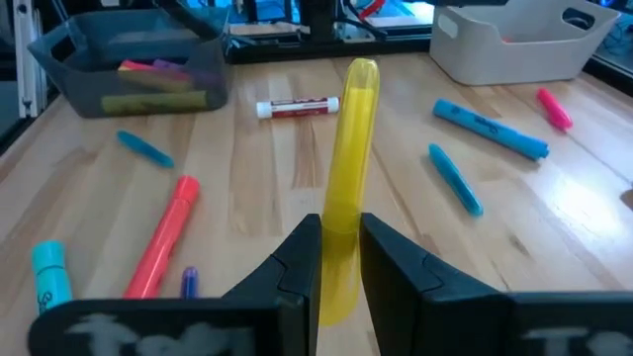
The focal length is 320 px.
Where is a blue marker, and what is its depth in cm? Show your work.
Location: (519, 142)
Edge pixels: (435, 103), (547, 154)
Apparent size = sqrt((547 - 435)^2 + (154 - 103)^2) = 123 px
Physical size ≈ 12.0 cm
Depth = focal length * physical size / apparent size = 320 * 12.0 / 123 = 31.2 cm
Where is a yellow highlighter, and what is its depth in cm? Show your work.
Location: (354, 129)
Edge pixels: (333, 324), (359, 59)
Apparent size = sqrt((359 - 333)^2 + (324 - 59)^2) = 266 px
Physical size ≈ 8.7 cm
Depth = focal length * physical size / apparent size = 320 * 8.7 / 266 = 10.5 cm
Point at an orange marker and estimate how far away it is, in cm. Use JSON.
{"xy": [143, 287], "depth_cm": 20.2}
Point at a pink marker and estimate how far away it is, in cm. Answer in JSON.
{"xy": [559, 119], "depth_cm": 35.1}
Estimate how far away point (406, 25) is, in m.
0.55
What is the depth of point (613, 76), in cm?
42.2
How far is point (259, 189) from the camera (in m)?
0.28
